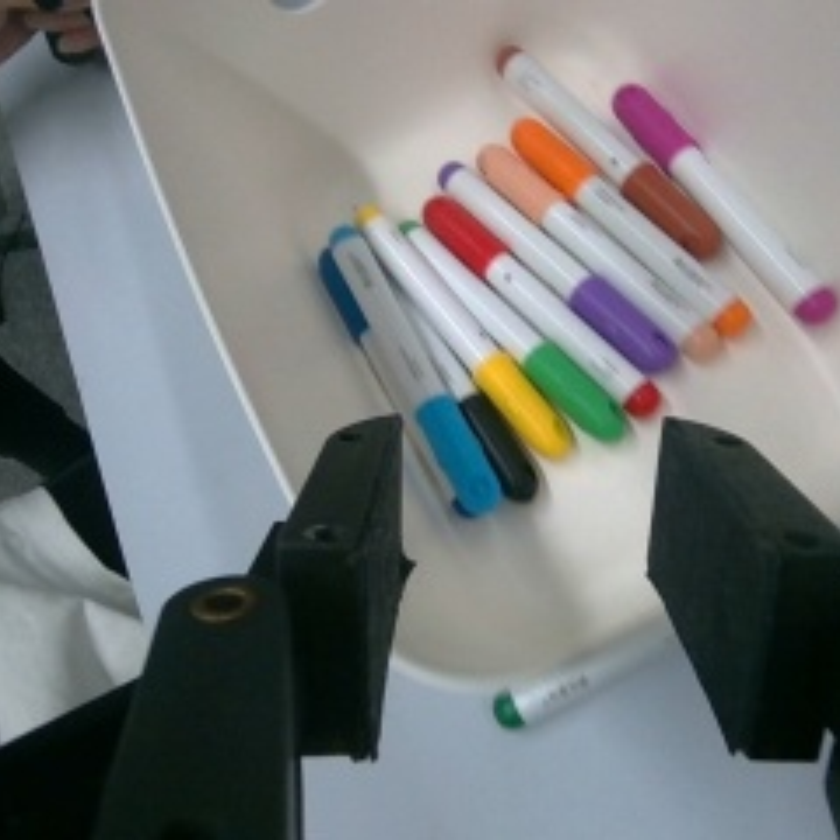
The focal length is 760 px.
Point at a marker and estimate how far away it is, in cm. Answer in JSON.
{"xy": [659, 131], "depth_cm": 30.8}
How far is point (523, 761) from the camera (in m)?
0.277
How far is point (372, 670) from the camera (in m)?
0.080
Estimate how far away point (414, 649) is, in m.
0.165
